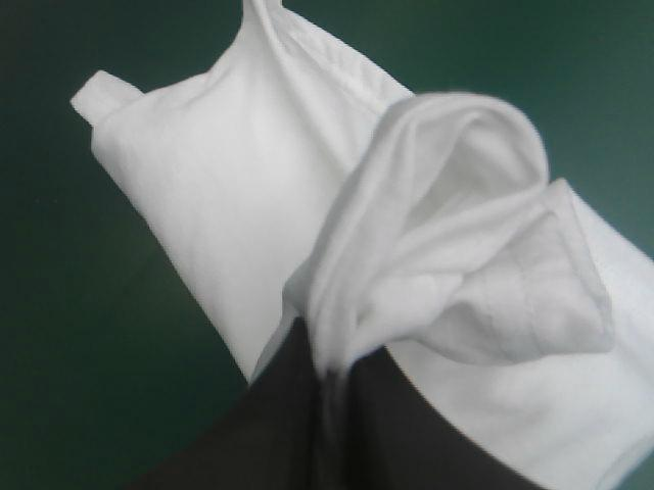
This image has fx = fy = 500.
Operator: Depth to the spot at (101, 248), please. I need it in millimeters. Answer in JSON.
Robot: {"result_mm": 291}
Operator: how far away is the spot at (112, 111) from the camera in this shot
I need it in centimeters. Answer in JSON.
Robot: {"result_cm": 28.7}
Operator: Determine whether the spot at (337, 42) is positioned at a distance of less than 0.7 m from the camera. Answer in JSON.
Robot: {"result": true}
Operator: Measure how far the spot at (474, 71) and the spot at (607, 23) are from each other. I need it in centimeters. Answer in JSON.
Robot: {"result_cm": 6.4}
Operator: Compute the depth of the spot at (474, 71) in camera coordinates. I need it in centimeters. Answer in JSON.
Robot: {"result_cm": 25.5}
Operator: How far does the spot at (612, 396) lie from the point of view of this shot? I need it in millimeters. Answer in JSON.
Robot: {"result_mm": 196}
